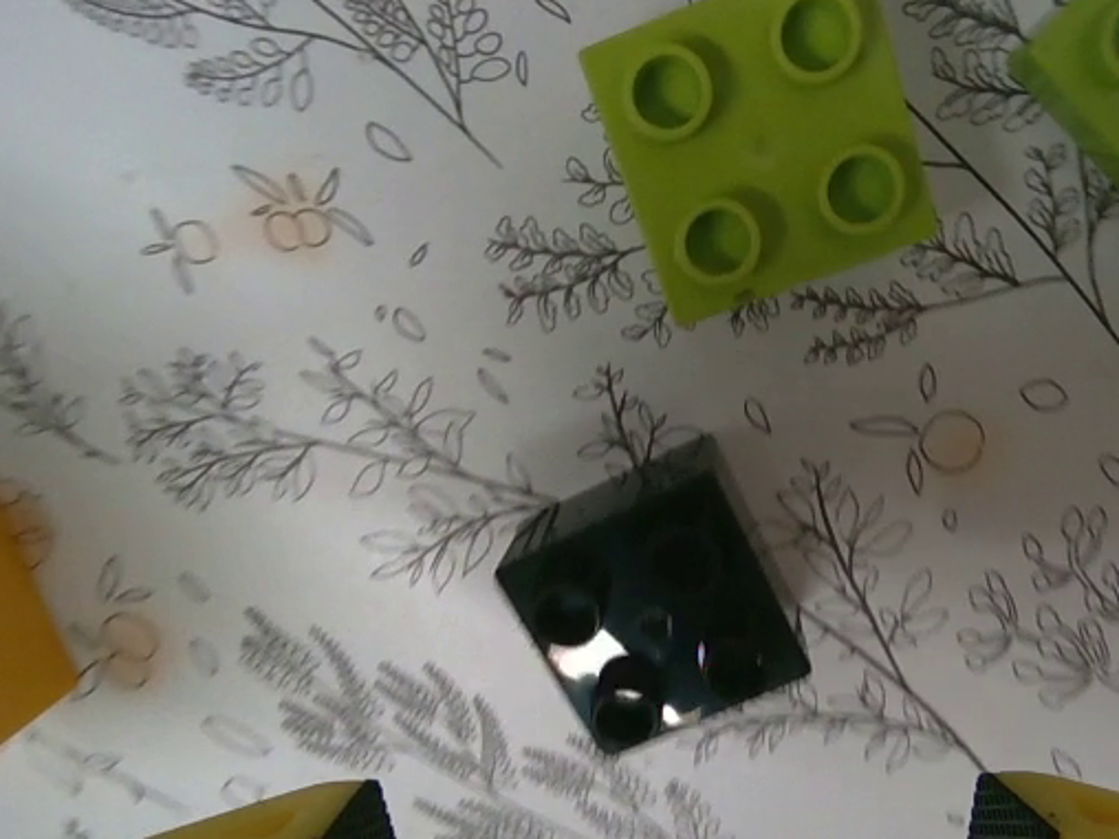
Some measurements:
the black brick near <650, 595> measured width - 3.0 cm
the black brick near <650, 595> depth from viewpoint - 10.9 cm
